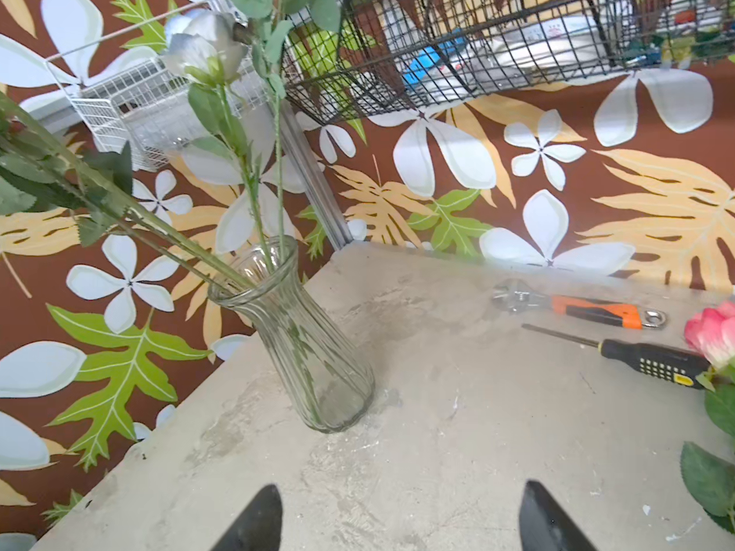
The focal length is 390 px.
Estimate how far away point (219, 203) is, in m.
0.701
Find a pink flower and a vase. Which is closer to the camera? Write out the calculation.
Pink flower: pixel (734, 334), depth: about 32.7 cm
Vase: pixel (324, 371), depth: about 44.1 cm
Depths: 32.7 < 44.1
Closer: pink flower
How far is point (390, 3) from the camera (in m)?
0.470
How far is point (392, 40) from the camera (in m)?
0.502
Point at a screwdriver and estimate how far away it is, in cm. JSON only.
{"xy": [669, 363], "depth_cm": 36.3}
